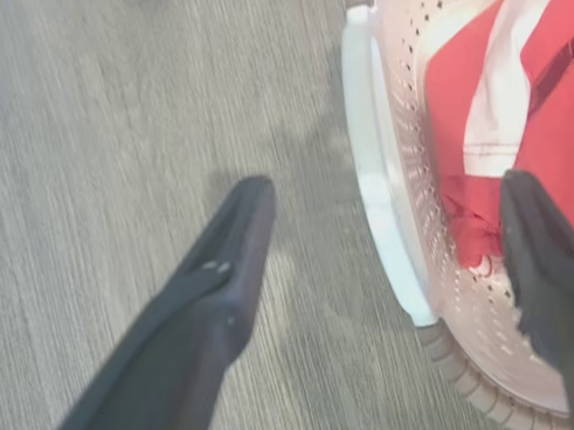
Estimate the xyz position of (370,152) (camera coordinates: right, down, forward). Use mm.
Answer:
(28, -21, 191)

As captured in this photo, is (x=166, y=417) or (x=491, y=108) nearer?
(x=166, y=417)

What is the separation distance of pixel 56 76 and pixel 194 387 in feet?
1.151

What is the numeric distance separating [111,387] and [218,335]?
0.015m

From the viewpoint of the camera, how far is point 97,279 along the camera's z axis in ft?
1.289

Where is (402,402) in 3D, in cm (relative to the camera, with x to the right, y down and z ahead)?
(7.1, 11.2, 35.9)

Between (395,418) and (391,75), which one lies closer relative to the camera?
(391,75)

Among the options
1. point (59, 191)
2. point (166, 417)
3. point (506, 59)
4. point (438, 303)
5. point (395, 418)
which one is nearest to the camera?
point (166, 417)

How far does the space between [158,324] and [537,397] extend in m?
0.168

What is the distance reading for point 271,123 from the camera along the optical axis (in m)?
0.358

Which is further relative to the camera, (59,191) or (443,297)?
(59,191)

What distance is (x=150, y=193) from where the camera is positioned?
380 millimetres

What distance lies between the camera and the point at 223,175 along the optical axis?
14.47 inches

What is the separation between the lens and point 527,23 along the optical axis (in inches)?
10.69

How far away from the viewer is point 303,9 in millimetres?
346

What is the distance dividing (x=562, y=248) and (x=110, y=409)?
0.061 metres

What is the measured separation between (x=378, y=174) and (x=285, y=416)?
22.9 centimetres

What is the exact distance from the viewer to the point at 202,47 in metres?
0.363

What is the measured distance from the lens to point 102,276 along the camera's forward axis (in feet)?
1.287

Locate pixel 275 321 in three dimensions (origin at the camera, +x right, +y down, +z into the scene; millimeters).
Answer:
(-5, 64, 370)

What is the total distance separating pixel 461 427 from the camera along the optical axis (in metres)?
0.354

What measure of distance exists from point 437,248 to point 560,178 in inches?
3.22

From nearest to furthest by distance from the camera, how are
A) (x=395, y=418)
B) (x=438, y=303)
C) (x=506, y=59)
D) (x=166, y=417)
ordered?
(x=166, y=417) → (x=438, y=303) → (x=506, y=59) → (x=395, y=418)
